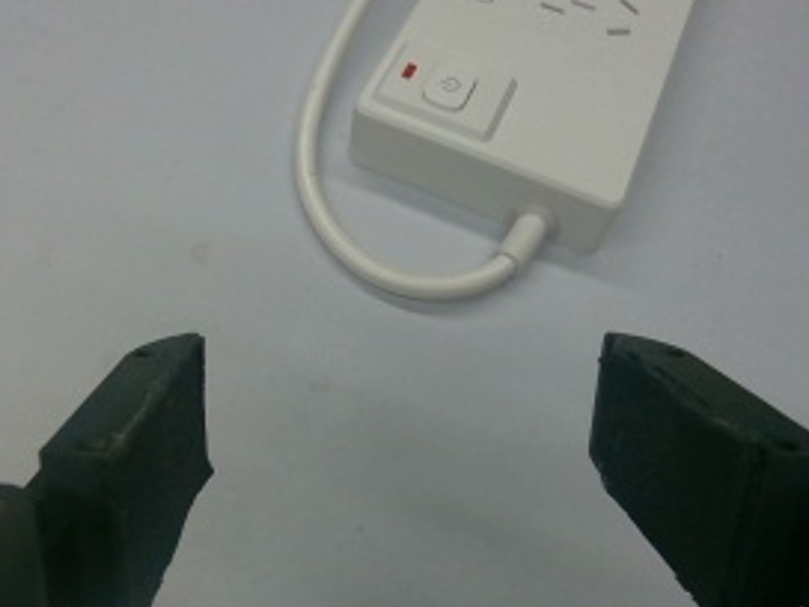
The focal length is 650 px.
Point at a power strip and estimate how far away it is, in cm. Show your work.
Location: (507, 108)
Endpoints: (400, 35), (650, 121)
Size in the image = sqrt((650 - 400)^2 + (121 - 35)^2) = 264 px
Actual size ≈ 8.3 cm
Distance from the camera = focal length * actual size / size in the image = 650 * 8.3 / 264 = 20.4 cm
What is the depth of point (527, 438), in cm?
17.9
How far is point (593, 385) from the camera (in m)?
0.19
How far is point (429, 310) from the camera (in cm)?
19.5
